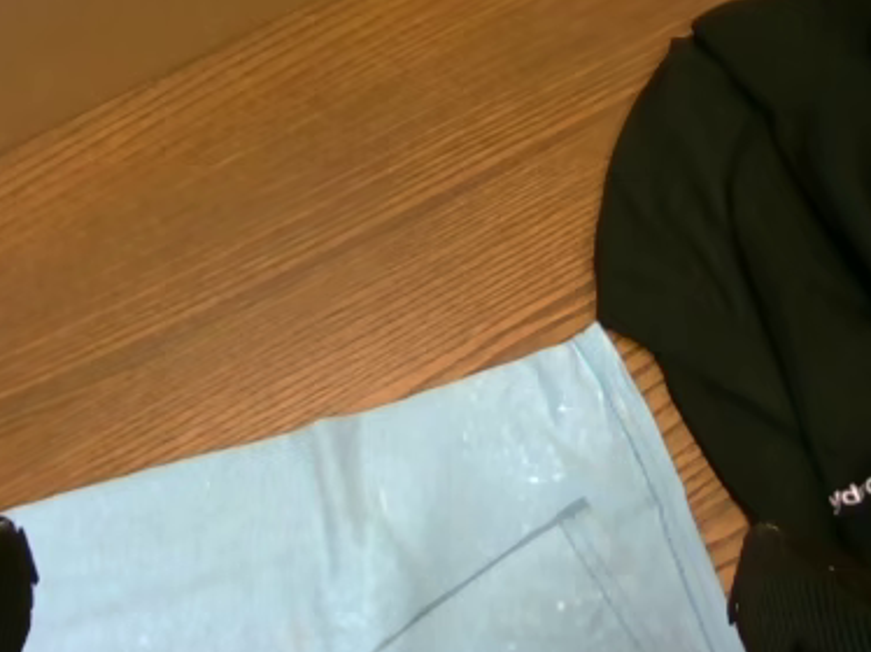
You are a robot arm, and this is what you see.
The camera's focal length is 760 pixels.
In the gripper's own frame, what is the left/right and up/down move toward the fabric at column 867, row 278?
Right 22.0 cm; down 6.9 cm

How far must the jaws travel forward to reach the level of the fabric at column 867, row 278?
Around 24.3 cm

